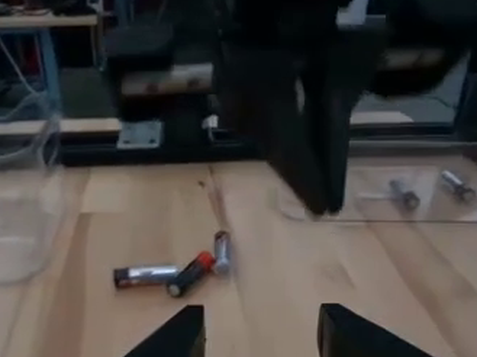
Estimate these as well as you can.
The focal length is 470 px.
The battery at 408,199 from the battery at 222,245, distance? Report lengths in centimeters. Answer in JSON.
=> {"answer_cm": 22.1}
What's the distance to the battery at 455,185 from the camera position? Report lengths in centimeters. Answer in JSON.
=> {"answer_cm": 50.1}
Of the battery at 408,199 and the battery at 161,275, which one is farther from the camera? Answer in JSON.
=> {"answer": "battery at 408,199"}
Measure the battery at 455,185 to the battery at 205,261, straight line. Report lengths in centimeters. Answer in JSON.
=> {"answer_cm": 30.6}
